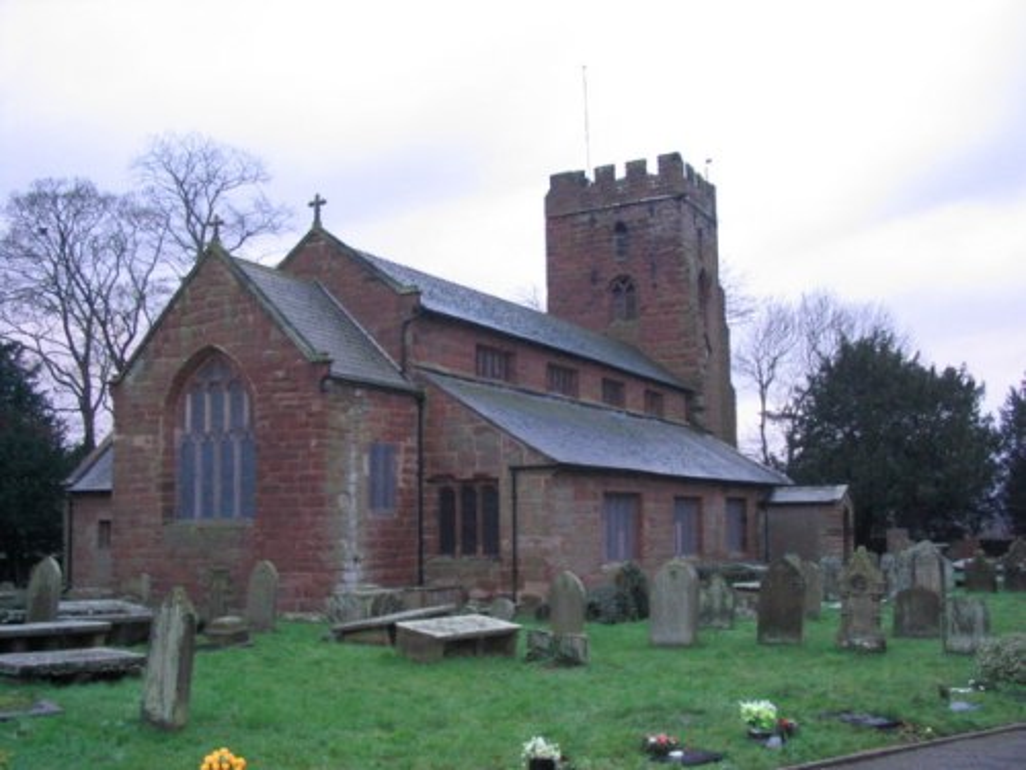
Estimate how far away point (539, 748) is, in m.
9.57
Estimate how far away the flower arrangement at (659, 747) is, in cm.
1032.0
